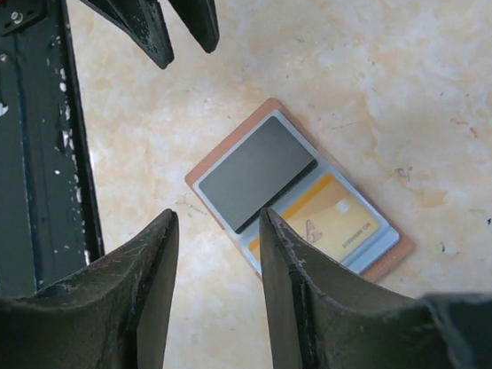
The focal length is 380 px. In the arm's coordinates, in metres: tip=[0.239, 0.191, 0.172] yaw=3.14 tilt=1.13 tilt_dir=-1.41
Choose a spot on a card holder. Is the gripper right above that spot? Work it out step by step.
Card holder: pixel (392, 258)
Spot straight below the gripper: (290, 237)
Gap right in the image ≈ 0.072 m
Gap up in the image ≈ -0.017 m
Image right, in the arm's axes = (cos(yaw), sin(yaw)) = (cos(3.14), sin(3.14)) = (-1.000, 0.002)
Image up, in the arm's axes = (-sin(yaw), cos(yaw)) = (-0.002, -1.000)
Move = gap right * image right + gap up * image up = 0.072 * (-1.000, 0.002) + (-0.017) * (-0.002, -1.000) = (-0.072, 0.017) m
Goal = tip + move = (0.239, 0.191) + (-0.072, 0.017) = (0.167, 0.208) m
Distance to move = sqrt((-0.072)^2 + 0.017^2) = 0.074 m
Lined up (within 0.02 m)? 0.074 >= 0.02, so no
